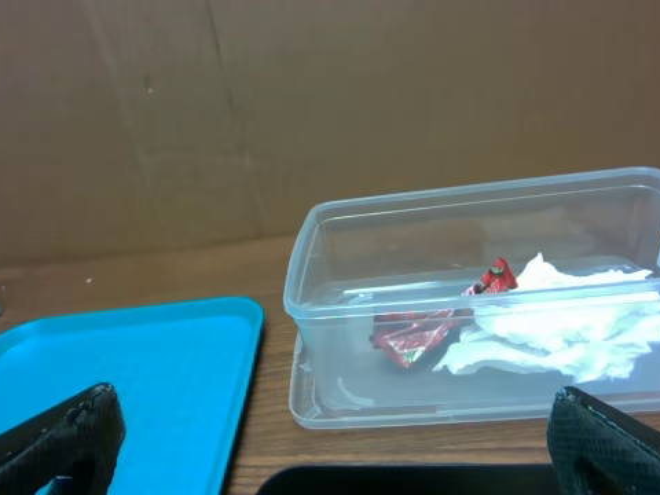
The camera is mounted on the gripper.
Depth to the point at [103, 325], please. In centimetres, please. No need to be exact.
Approx. 49 centimetres
Is it the case that the point at [285, 472] lies farther from the camera than the point at [393, 358]? (Y/N)
N
Give me the range from the camera to the point at [411, 297]. In centimetres, please. No need to be exact.
Approx. 45 centimetres
Could you estimate how far the point at [95, 230] is from the camera in centimetres? No need to be exact.
Approx. 66 centimetres
